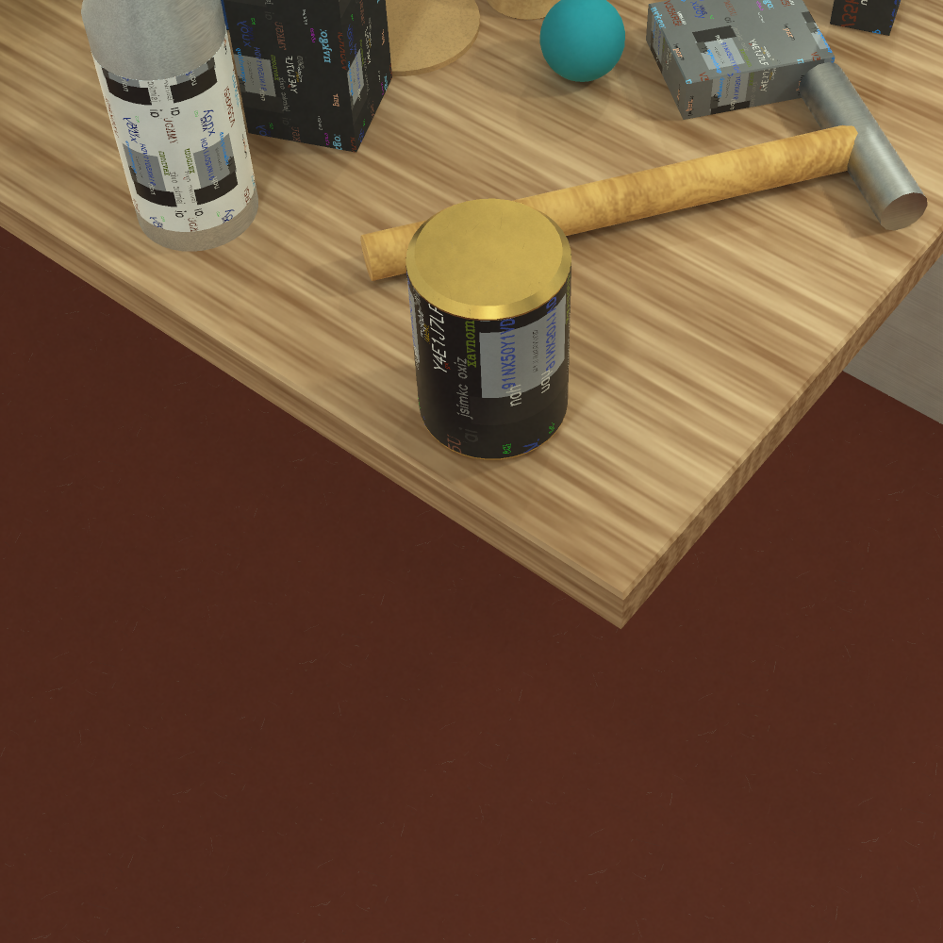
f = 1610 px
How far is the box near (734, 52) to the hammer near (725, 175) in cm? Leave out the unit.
9.5
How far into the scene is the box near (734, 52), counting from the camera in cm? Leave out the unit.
91.4
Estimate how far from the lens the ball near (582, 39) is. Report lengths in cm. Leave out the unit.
90.7
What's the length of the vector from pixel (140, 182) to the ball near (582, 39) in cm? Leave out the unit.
26.1
